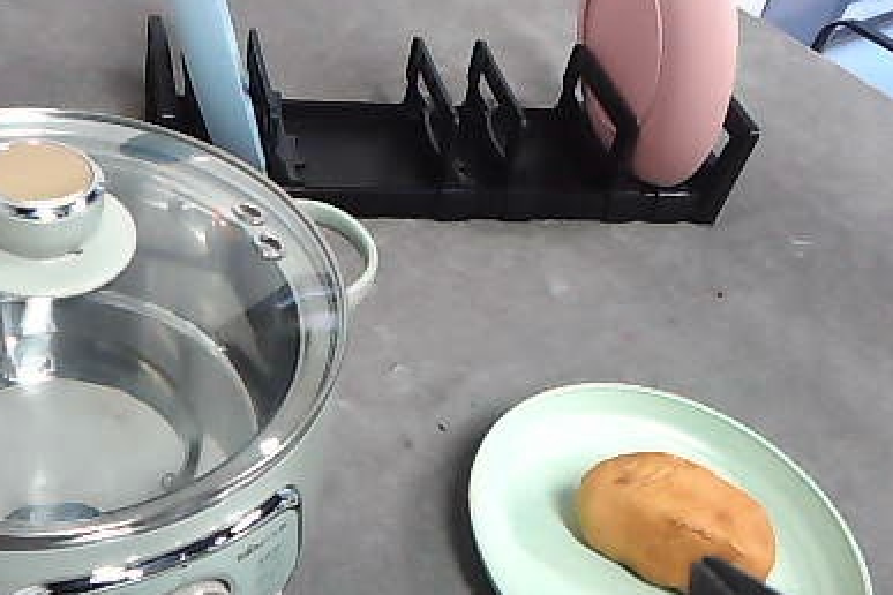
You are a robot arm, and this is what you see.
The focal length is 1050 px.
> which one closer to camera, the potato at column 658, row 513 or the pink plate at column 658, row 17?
potato
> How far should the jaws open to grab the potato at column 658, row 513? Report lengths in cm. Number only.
6.1
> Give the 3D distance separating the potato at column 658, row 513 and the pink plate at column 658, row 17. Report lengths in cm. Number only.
32.3
